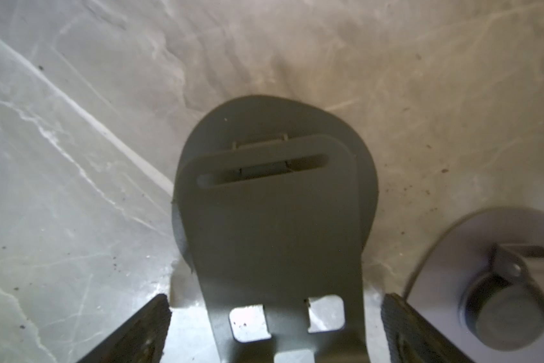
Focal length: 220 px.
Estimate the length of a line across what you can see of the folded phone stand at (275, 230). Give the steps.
Actual span ≈ 9.5 cm
Endpoints: (275, 97), (275, 353)
Apparent span = 353 - 97 = 256 px
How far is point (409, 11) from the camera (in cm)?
7.6
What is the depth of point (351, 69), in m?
0.08
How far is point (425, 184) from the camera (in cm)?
8.8
